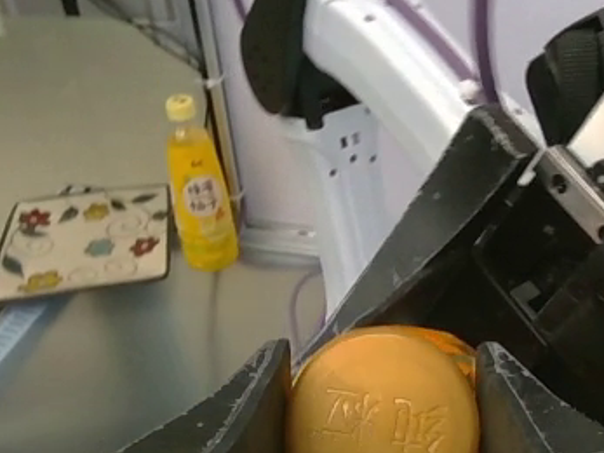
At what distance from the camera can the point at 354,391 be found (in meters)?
0.133

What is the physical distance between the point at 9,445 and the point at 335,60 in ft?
1.706

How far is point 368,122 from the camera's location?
49.5cm

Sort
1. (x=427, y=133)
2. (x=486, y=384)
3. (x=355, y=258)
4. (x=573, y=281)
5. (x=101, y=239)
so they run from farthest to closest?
(x=101, y=239) → (x=355, y=258) → (x=427, y=133) → (x=573, y=281) → (x=486, y=384)

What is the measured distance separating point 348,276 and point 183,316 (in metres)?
0.343

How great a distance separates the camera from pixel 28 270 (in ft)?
2.911

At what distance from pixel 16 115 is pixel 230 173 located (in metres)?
0.415

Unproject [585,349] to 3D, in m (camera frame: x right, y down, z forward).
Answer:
(0.083, 0.036, 0.190)

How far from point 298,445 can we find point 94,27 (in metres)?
0.854

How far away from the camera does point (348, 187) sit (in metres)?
0.507

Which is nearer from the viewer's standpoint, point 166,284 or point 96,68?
point 166,284

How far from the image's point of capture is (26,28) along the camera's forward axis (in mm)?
873

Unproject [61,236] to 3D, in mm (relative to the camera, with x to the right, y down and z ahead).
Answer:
(-313, 15, 945)

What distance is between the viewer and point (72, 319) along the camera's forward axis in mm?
834

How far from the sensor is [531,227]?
0.208 meters

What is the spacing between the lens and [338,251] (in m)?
0.533

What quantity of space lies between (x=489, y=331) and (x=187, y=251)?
2.244ft

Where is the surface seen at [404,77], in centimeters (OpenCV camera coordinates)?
(5.6, -7.9, 36.8)

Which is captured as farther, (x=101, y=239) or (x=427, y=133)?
(x=101, y=239)

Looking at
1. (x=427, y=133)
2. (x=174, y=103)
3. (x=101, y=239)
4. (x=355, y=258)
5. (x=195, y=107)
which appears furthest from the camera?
(x=101, y=239)

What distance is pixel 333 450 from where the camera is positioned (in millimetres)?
128

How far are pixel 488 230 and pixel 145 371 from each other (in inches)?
23.82

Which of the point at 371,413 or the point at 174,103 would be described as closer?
the point at 371,413
